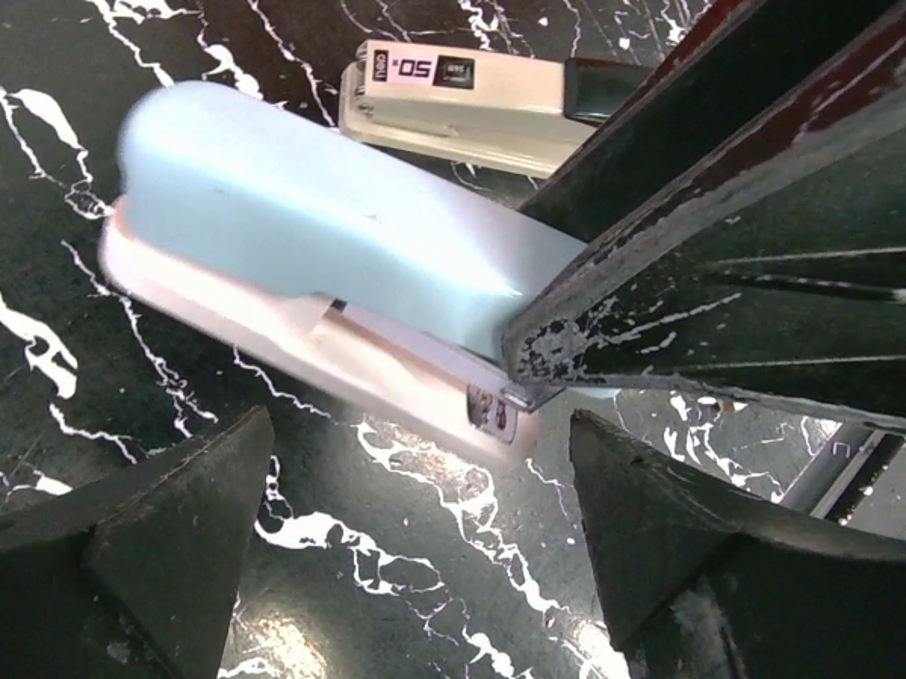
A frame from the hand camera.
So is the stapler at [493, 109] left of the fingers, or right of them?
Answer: right
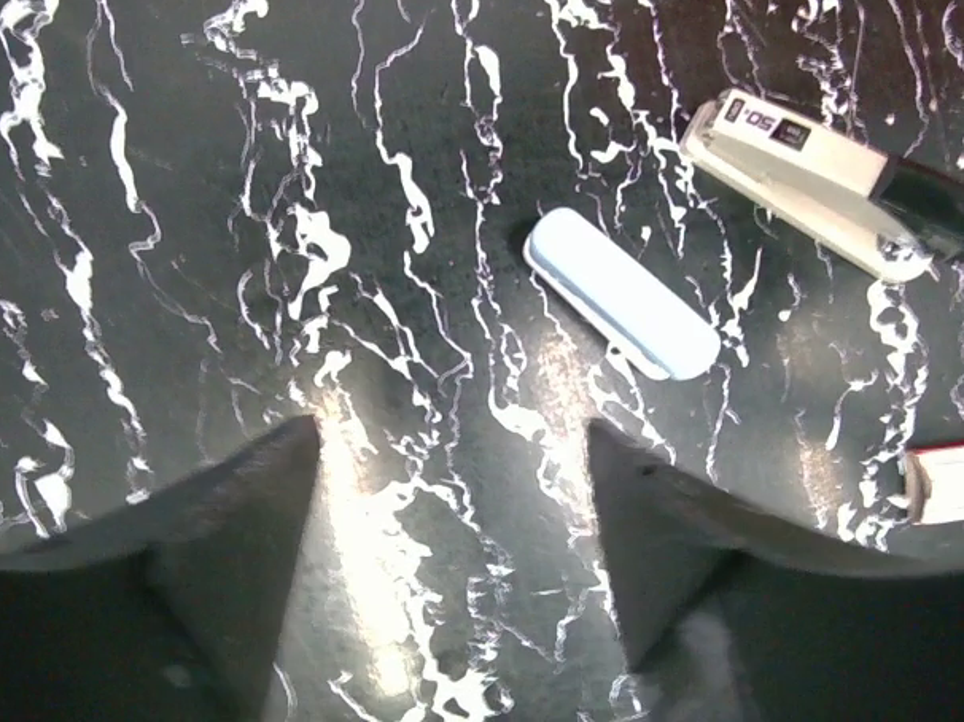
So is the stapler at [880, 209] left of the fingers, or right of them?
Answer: right
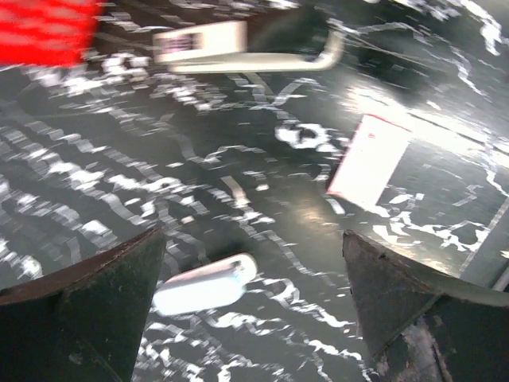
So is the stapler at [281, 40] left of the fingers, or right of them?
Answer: right
